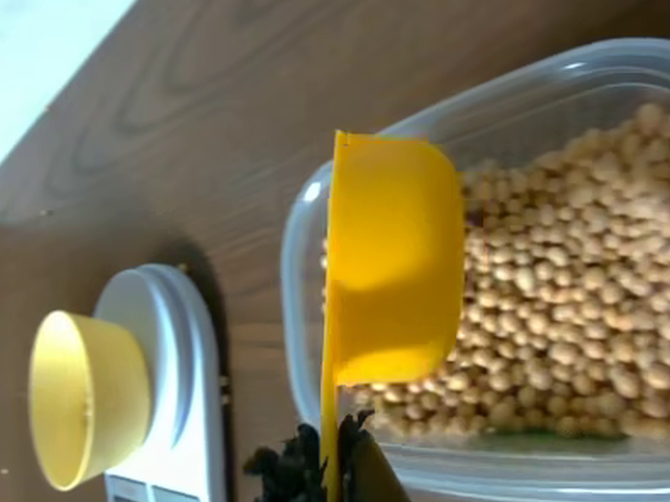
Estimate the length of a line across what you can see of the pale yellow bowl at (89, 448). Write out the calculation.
Physical size ≈ 9.9 cm
Opposite edges: (90, 319), (90, 477)
Apparent size = 477 − 319 = 158 px
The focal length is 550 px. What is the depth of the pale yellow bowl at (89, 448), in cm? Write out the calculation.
Depth = focal length × physical size / apparent size = 550 × 9.9 / 158 = 34.5 cm
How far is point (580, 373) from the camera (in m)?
0.167
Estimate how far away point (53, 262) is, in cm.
63.2
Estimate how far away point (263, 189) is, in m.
0.355
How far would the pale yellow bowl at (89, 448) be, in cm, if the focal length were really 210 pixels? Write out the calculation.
Depth = focal length × physical size / apparent size = 210 × 9.9 / 158 = 13.2 cm
